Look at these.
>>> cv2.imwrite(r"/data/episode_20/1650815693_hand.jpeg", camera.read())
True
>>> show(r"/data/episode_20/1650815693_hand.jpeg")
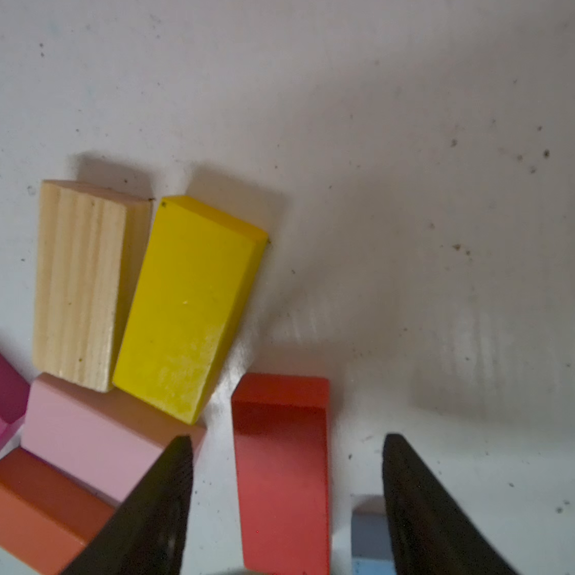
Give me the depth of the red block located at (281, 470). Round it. Roughly 11 centimeters.
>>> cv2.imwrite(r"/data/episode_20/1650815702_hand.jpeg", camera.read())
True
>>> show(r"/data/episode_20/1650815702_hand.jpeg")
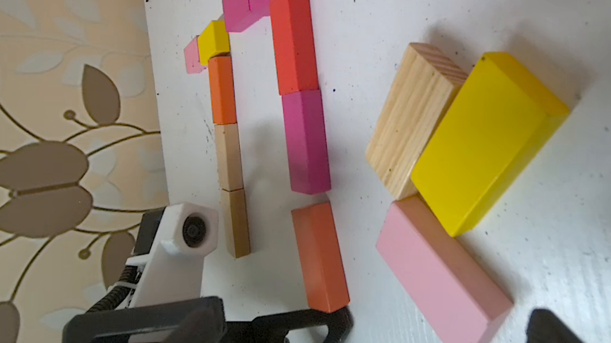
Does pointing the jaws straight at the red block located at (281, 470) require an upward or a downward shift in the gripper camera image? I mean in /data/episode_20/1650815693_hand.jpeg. Down.
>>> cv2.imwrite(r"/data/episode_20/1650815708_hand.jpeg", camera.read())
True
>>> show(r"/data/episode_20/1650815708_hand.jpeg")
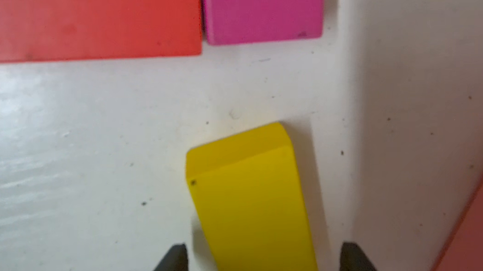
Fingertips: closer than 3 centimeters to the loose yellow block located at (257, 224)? Yes.
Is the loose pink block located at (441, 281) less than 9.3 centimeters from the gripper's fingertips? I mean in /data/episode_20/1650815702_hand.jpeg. Yes.
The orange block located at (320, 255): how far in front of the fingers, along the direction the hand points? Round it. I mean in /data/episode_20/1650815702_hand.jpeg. Roughly 11 centimeters.
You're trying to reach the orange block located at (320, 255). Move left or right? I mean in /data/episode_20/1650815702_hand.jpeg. Left.
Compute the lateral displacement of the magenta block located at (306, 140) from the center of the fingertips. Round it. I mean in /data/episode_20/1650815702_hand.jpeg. Left: 3 centimeters.
